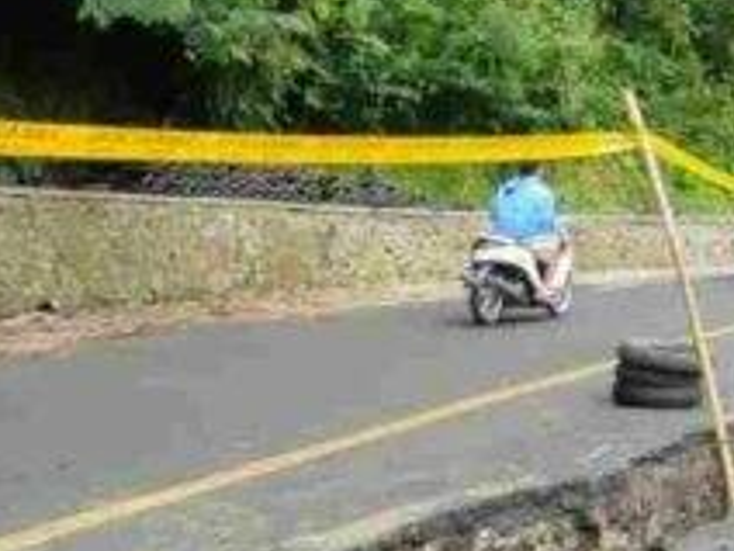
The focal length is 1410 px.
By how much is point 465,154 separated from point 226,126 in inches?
133

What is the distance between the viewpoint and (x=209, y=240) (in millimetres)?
13510

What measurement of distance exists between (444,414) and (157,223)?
598cm

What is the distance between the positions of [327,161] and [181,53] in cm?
191

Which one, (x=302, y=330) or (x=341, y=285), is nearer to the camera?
(x=302, y=330)

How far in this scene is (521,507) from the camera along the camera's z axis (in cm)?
551

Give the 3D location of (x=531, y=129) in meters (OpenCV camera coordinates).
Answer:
(2.21, -1.94, 19.56)

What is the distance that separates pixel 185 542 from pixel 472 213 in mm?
14487

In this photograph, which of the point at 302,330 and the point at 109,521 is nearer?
the point at 109,521

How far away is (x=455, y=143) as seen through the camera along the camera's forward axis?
51.7 ft

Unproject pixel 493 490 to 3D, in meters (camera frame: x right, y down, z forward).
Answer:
(0.50, 0.86, 5.62)

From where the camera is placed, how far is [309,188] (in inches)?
619

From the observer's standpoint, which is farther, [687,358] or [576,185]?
[576,185]

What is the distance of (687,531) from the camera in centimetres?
574

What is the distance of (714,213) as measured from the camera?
27758 mm

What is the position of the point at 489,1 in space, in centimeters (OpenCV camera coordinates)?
(168, -376, 2015)

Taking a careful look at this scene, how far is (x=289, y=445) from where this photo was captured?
635cm

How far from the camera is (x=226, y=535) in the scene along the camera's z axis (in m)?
4.81

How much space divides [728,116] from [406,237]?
12945mm

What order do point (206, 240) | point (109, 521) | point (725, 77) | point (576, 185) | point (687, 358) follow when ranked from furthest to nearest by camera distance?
point (725, 77), point (576, 185), point (206, 240), point (687, 358), point (109, 521)

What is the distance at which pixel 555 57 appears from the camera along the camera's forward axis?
20675 millimetres

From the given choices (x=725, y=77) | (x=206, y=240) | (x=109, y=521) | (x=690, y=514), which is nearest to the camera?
(x=109, y=521)

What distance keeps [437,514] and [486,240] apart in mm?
6937
